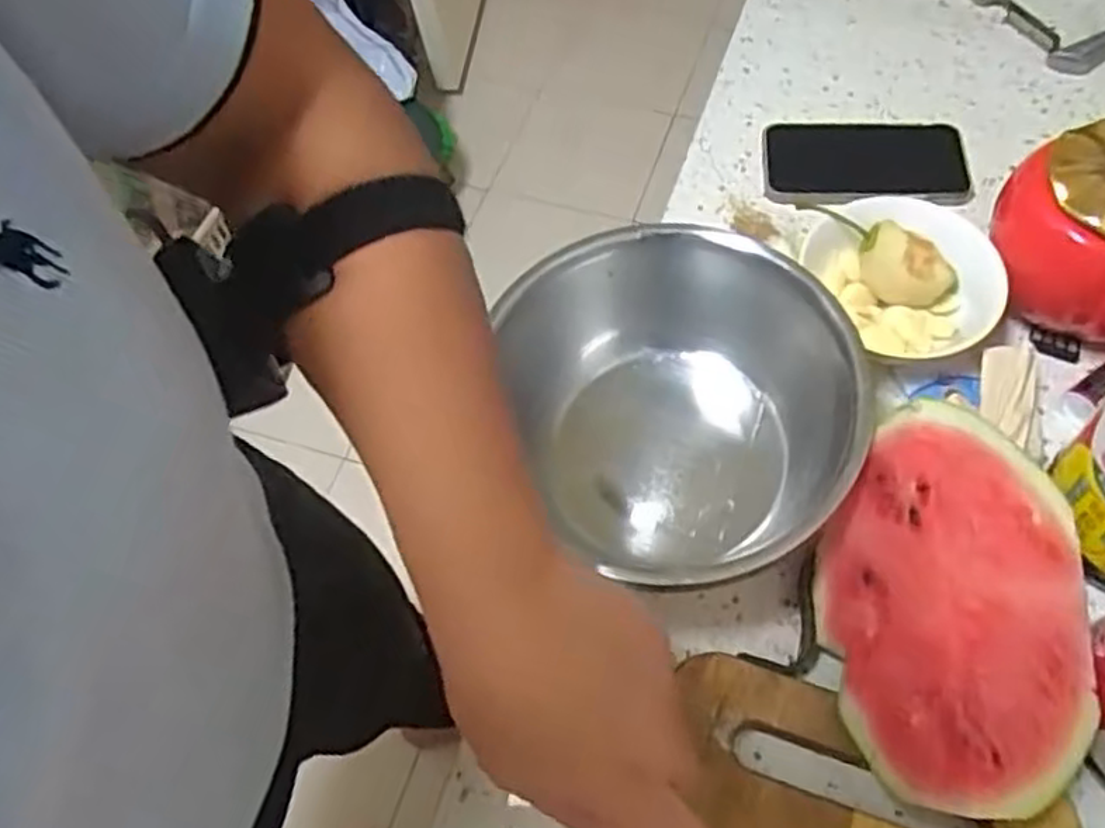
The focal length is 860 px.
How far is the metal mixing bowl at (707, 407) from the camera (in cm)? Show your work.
Opposite edges: (503, 385), (875, 385)
Real size ~ 21.2 cm
Size in the image = 875 - 503 = 372 px
Depth = focal length * real size / size in the image = 860 * 21.2 / 372 = 49.0 cm
